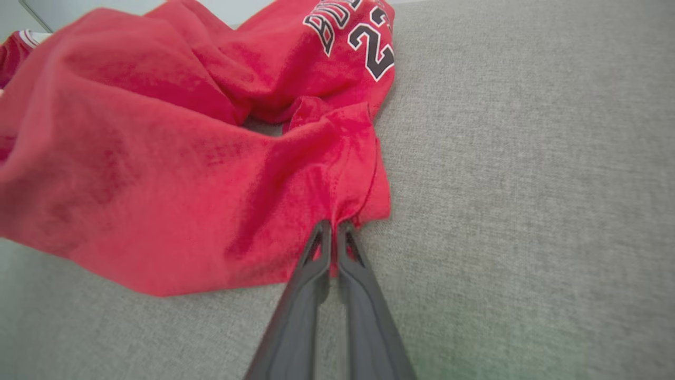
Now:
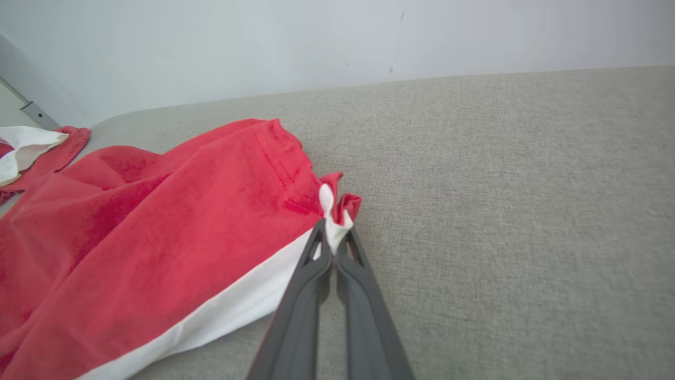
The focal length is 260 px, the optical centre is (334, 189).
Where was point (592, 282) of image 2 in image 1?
out of view
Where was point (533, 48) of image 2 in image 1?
out of view
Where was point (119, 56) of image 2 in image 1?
out of view
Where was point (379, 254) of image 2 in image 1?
[510, 119]
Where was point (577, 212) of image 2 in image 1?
out of view
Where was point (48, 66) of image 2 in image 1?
out of view
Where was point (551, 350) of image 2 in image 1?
out of view
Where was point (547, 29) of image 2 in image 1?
out of view
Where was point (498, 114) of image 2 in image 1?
[611, 13]
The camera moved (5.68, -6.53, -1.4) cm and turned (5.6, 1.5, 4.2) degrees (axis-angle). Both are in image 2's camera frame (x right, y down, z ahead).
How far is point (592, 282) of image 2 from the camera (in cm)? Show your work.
Match in image 1: out of view, so can't triangulate
Depth ≈ 11.3 cm
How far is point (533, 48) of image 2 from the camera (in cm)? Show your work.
Match in image 1: out of view, so can't triangulate
Depth ≈ 41.6 cm
